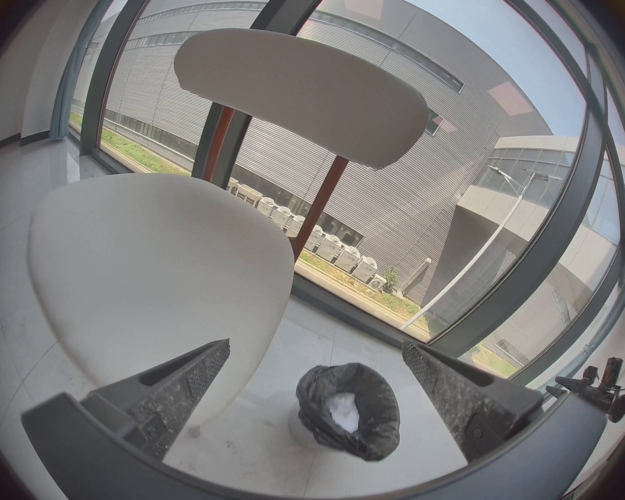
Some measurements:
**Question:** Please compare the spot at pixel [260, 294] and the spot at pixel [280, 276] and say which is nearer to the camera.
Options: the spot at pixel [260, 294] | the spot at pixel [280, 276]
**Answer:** the spot at pixel [260, 294]

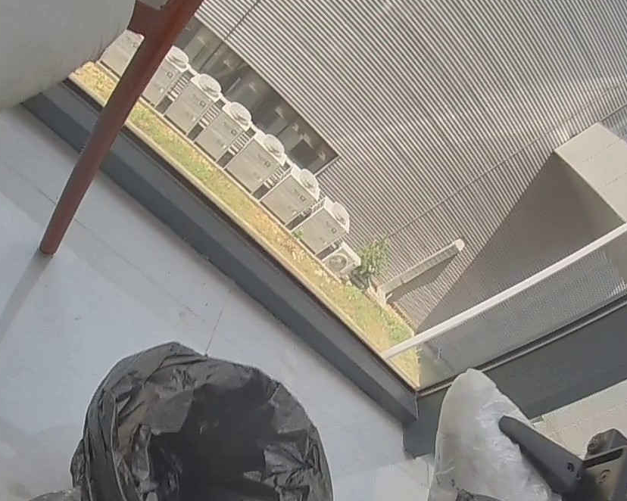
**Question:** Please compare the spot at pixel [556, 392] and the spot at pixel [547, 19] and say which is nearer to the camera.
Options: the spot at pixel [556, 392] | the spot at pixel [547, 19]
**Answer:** the spot at pixel [547, 19]

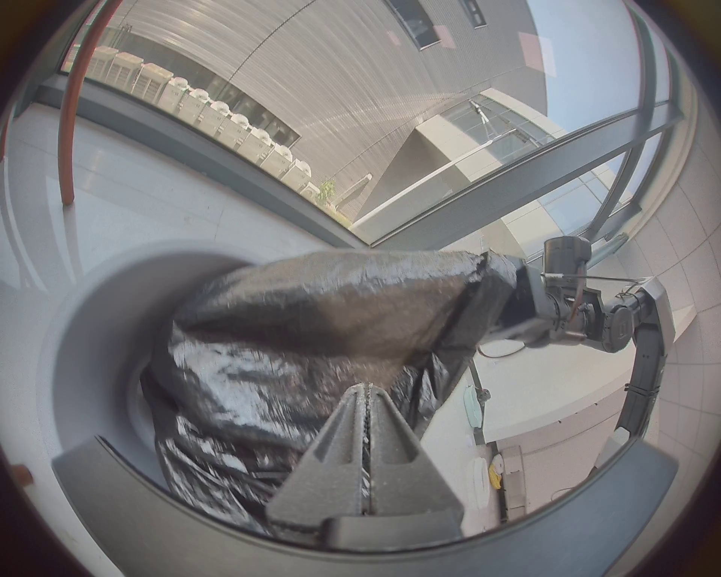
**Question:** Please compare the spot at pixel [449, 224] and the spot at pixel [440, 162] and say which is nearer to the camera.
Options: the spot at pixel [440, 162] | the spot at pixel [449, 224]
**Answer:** the spot at pixel [440, 162]

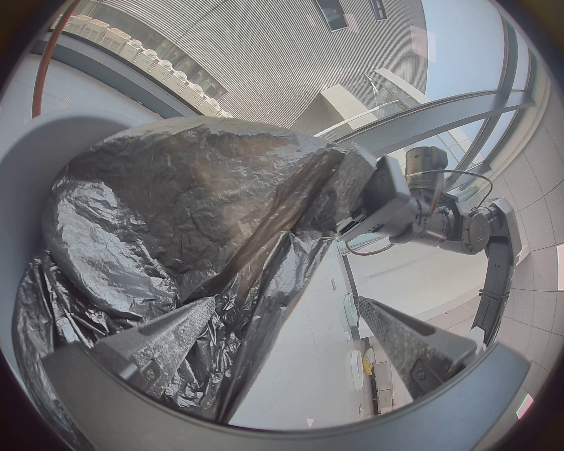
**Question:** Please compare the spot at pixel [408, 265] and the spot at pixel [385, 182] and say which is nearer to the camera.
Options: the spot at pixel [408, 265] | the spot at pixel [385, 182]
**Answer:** the spot at pixel [385, 182]

